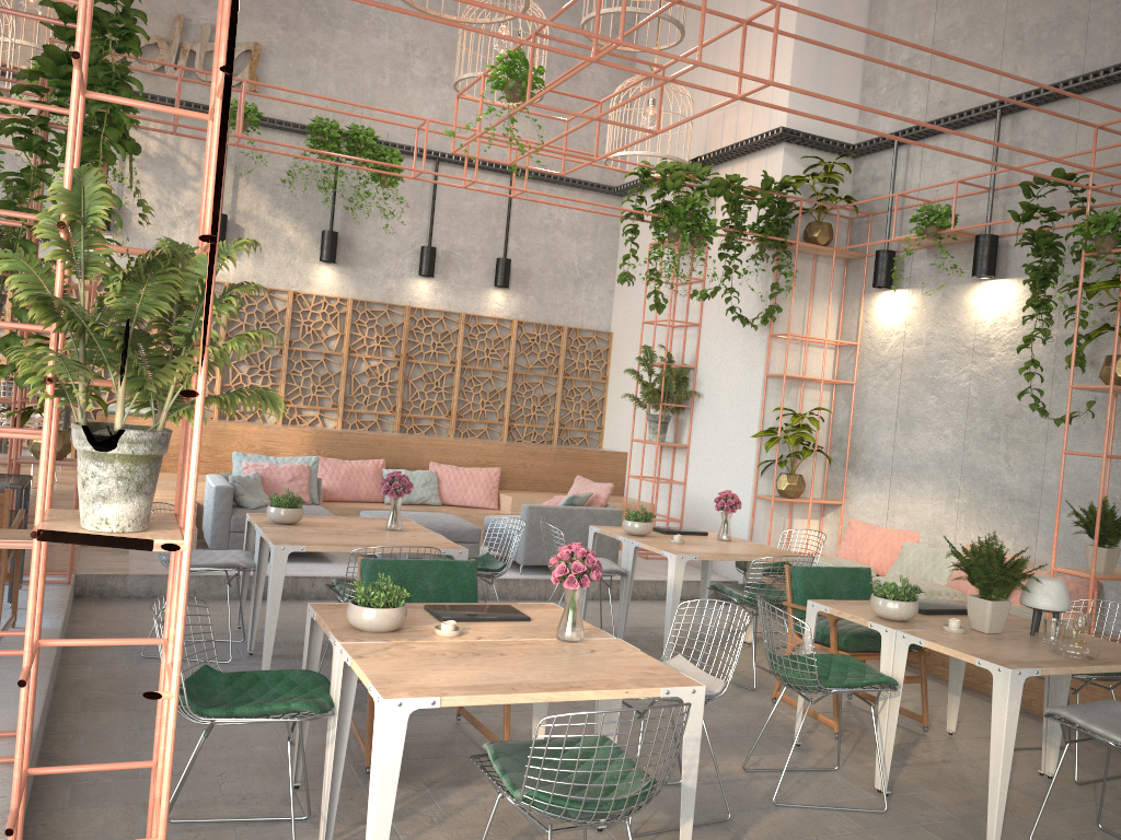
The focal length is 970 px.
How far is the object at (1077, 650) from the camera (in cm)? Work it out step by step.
Edges: (1049, 647), (1106, 641)
Real span: about 27.0 cm
Apparent span = sqrt((1106 - 1049)^2 + (647 - 641)^2) = 57 px
Distance from the camera = focal length * real span / apparent span = 970 * 27.0 / 57 = 459.5 cm
